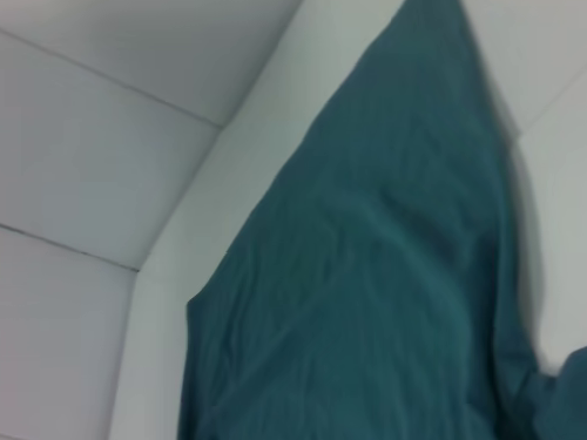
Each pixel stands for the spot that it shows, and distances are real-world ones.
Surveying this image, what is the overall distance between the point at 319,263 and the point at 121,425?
58.9 centimetres

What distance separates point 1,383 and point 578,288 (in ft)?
3.199

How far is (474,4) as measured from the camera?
0.544 metres

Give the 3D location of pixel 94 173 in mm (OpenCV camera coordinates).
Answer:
(-327, -77, 1169)

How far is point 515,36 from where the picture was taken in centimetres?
47.9

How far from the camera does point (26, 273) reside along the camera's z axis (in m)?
1.225

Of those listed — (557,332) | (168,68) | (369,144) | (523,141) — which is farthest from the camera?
(168,68)

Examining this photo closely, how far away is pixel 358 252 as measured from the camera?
1.864 ft

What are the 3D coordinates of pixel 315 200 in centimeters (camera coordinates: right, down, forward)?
(2.1, -1.9, 68.3)

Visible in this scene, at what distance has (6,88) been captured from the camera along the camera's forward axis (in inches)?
40.93

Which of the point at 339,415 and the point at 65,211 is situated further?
the point at 65,211

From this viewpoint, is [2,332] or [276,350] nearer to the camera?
[276,350]

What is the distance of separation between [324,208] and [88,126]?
1.886 feet

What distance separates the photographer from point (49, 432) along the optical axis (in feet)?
3.574

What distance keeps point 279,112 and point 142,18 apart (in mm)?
244

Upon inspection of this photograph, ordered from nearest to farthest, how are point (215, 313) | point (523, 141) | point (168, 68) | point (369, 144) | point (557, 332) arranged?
1. point (557, 332)
2. point (523, 141)
3. point (369, 144)
4. point (215, 313)
5. point (168, 68)

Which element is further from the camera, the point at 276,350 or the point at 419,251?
the point at 276,350

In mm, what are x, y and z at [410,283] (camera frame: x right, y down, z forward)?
(79, 43, 483)

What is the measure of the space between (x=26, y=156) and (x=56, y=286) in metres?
0.245

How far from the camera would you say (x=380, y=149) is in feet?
1.949

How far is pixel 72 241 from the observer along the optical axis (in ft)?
4.204

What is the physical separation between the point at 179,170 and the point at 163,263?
0.157m

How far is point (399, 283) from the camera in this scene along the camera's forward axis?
0.496 metres
